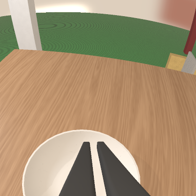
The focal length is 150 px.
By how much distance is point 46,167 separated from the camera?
0.224 m

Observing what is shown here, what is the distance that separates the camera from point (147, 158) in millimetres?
261

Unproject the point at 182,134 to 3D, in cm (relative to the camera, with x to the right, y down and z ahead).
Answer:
(19.5, 8.3, 30.0)

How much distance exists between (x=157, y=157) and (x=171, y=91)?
209 mm

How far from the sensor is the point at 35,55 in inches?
19.14

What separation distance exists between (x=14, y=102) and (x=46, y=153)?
17.6 centimetres

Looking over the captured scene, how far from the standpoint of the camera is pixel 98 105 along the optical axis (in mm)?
344

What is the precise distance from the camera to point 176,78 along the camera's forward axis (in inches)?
17.34

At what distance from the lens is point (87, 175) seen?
0.248 ft

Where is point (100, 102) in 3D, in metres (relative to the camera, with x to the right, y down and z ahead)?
(0.006, 0.011, 0.351)

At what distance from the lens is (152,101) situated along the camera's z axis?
1.195 feet

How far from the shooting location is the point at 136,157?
262 millimetres

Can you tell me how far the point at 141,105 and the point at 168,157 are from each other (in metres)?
0.141

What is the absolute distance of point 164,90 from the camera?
39.6 cm

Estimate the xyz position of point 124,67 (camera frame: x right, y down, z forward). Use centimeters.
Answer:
(8.6, -9.4, 45.7)
